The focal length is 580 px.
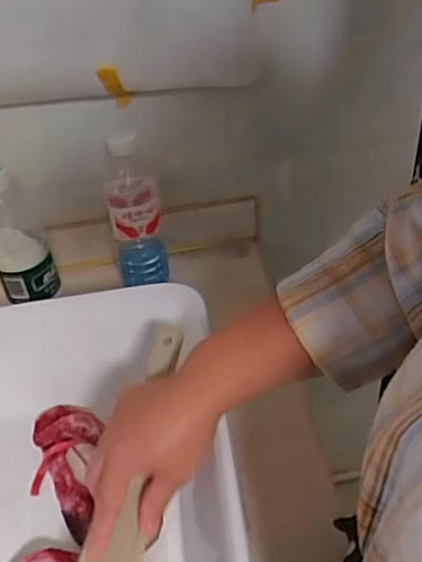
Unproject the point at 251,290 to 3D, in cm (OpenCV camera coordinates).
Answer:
(5.5, 1.2, 78.5)

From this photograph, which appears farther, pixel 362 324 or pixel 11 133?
pixel 11 133

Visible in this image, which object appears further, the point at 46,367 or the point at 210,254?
the point at 210,254

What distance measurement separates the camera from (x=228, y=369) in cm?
41.8

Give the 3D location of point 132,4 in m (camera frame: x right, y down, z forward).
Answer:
(-0.085, -0.299, 0.609)

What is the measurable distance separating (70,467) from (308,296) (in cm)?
29.9

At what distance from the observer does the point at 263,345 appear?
1.372ft

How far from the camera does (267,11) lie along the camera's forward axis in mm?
643

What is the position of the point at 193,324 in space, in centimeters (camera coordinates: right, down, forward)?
(-1.7, 4.4, 59.6)

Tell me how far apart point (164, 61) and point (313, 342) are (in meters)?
0.407

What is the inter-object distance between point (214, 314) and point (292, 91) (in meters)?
0.311

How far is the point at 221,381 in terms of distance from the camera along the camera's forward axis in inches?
16.42

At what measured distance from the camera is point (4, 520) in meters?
0.545

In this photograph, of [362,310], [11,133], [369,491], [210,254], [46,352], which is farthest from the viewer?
[210,254]

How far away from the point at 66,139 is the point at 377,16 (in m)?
0.436

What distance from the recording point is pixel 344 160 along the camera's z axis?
81.1cm

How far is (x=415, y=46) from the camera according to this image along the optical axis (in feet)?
2.314

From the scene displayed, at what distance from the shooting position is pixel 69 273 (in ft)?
2.647

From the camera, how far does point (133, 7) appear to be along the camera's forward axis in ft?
2.005

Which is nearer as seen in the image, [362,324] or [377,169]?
[362,324]

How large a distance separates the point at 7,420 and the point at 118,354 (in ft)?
0.419

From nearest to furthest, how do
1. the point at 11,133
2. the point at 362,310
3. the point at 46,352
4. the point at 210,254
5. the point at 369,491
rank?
the point at 369,491 → the point at 362,310 → the point at 46,352 → the point at 11,133 → the point at 210,254

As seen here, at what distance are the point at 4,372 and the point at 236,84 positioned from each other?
420 millimetres
